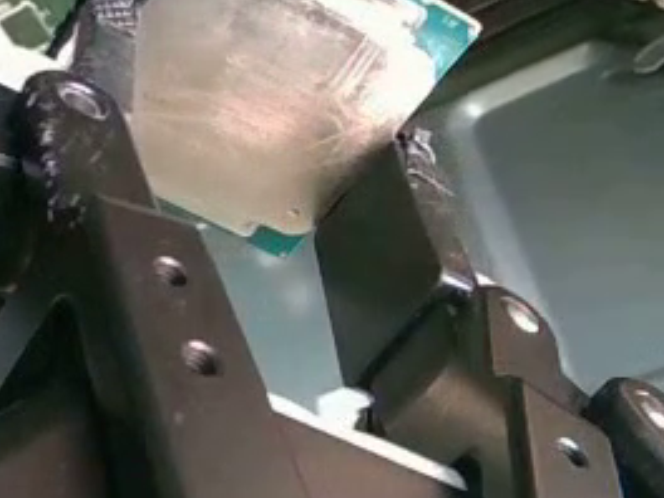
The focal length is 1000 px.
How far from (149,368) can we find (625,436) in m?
0.061

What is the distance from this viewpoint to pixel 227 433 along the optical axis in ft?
0.241

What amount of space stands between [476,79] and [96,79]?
0.736ft

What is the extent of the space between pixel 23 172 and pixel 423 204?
0.058 meters

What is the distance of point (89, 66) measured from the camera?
0.125m

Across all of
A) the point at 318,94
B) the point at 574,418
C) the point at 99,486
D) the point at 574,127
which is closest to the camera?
the point at 99,486

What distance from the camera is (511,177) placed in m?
0.307

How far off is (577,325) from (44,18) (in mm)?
179

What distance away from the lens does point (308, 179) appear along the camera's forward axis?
0.505ft

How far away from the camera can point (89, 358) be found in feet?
0.265

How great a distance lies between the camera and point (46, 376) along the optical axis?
0.296ft

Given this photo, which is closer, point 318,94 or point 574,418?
point 574,418

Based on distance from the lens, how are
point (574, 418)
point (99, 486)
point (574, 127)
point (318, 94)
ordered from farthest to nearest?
point (574, 127) > point (318, 94) > point (574, 418) > point (99, 486)

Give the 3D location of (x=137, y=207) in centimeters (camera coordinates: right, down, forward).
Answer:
(-1.8, -0.4, 9.2)

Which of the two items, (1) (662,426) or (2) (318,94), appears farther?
(2) (318,94)

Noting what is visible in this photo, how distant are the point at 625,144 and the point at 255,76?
0.596 feet

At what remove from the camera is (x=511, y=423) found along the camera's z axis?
0.102m

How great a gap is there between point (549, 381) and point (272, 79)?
5.6 cm

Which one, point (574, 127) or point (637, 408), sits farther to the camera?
point (574, 127)

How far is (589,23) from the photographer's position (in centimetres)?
32.5

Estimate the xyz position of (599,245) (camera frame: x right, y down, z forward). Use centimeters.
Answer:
(6.9, -0.2, 27.5)

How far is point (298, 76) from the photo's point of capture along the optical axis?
142mm

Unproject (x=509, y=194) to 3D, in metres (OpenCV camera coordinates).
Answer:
(0.050, -0.016, 0.301)
